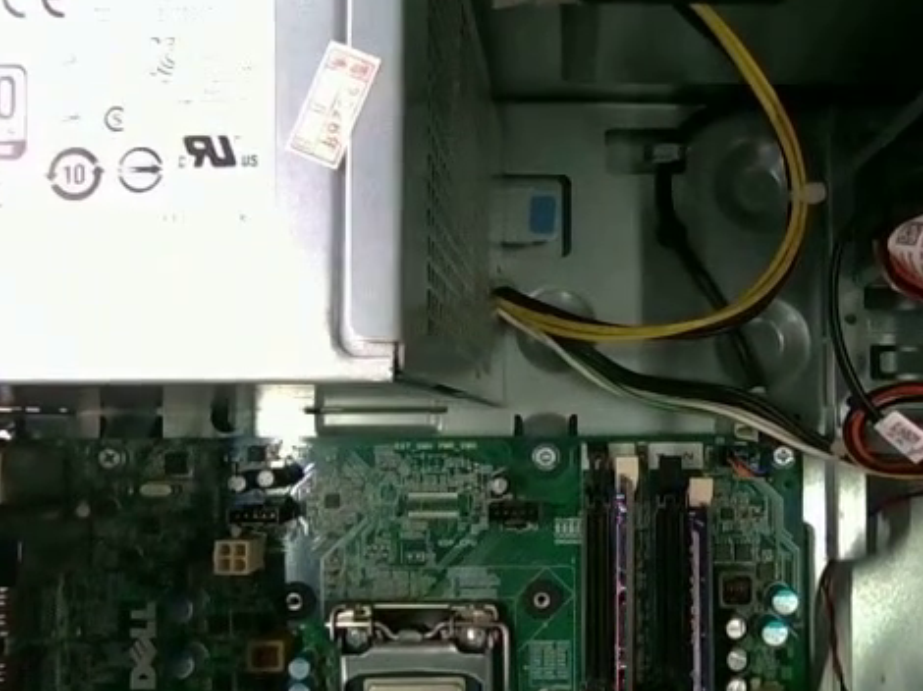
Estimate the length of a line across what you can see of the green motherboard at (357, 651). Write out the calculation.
True size ≈ 24.0 cm
Endpoints: (14, 655), (807, 648)
Size in the image = √((807 − 14)² + (655 − 648)²) = 793 px
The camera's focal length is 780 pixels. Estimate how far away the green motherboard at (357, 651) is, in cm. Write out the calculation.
Distance from the camera = focal length × true size / size in the image = 780 × 24.0 / 793 = 23.6 cm
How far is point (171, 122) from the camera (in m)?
0.097
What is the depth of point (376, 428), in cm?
24.0
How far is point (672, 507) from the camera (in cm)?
22.9
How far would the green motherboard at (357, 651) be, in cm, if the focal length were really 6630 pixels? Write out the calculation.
Distance from the camera = focal length × true size / size in the image = 6630 × 24.0 / 793 = 200.7 cm
